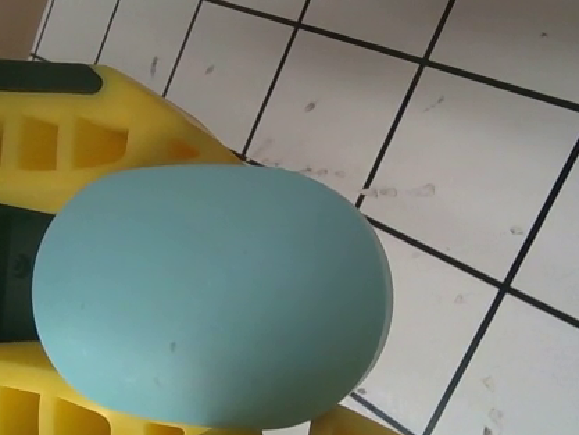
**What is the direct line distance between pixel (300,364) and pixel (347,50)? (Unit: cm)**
31.7 centimeters

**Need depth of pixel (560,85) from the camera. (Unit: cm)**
Roughly 29.5 centimeters from the viewpoint.

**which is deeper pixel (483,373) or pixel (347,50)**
Pixel (347,50) is more distant.

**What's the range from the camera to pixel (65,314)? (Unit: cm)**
I'd say 8.6 centimeters.

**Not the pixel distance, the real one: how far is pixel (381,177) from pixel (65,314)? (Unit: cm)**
Estimated: 27.5 centimeters.

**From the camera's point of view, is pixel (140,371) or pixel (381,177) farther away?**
I think pixel (381,177).

